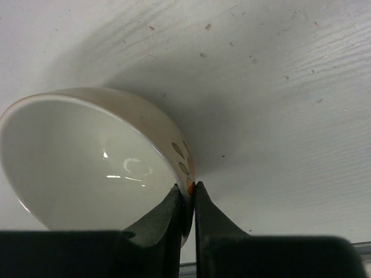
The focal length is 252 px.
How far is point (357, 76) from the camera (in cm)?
13.4
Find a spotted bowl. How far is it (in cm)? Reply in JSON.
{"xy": [82, 162], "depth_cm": 16.9}
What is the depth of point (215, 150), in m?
0.18
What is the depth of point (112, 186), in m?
0.18
